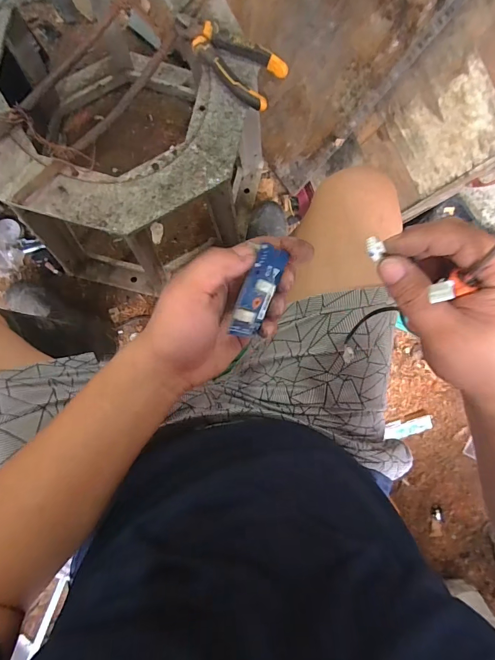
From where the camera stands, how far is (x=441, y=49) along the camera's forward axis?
1.816 ft

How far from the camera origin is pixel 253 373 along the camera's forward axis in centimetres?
46.3

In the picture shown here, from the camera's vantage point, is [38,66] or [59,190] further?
[38,66]

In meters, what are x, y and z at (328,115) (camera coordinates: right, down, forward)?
(0.159, -0.421, 0.718)

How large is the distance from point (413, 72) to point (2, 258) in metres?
0.866

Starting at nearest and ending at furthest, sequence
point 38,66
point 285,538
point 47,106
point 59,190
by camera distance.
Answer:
point 285,538, point 59,190, point 38,66, point 47,106

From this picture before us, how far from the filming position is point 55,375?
39.7cm

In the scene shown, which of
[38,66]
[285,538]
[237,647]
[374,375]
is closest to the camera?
[237,647]

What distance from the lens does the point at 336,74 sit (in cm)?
66.1

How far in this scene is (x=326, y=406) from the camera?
1.304 feet

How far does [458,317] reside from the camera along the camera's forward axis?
0.694 ft

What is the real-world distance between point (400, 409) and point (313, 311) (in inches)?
25.38

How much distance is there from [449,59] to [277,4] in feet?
1.054

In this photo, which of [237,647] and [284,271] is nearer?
[237,647]

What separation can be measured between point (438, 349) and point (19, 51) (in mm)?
763

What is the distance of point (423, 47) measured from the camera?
1.830 ft

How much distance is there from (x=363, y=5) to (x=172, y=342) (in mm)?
661

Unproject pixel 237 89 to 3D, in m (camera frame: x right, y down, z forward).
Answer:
(-0.013, -0.319, 0.485)

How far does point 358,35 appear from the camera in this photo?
602 millimetres

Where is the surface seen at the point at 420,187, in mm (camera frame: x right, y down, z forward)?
(318, -263, 670)

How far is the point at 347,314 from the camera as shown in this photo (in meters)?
0.388

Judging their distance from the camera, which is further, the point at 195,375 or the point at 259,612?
the point at 195,375

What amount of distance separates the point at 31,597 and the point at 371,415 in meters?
0.343
